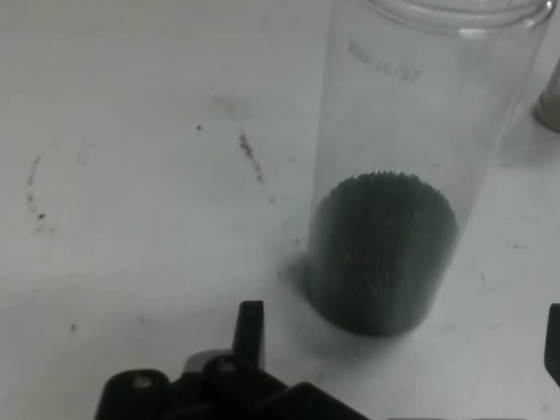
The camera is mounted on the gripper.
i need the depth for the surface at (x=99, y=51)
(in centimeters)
about 42.2 cm
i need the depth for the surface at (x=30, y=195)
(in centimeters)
about 34.0 cm
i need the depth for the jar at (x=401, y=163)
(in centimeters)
about 20.6 cm
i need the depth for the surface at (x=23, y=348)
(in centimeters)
about 28.2 cm
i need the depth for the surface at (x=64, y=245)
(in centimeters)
about 31.9 cm
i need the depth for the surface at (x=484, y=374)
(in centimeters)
about 28.0 cm
